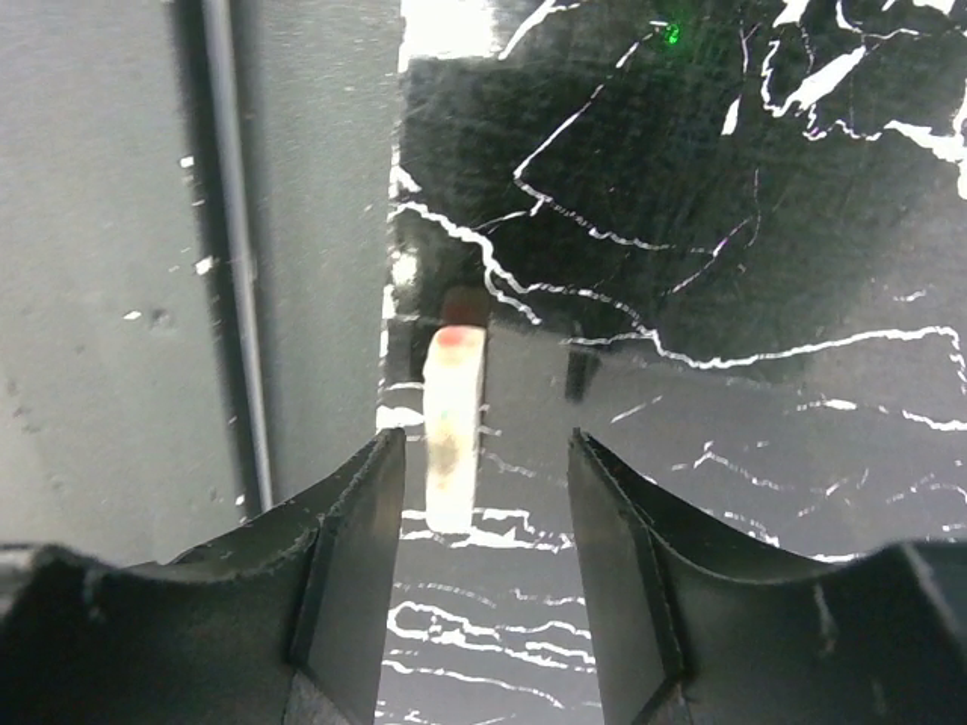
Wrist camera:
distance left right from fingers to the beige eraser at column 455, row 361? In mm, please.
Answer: 6 mm left.
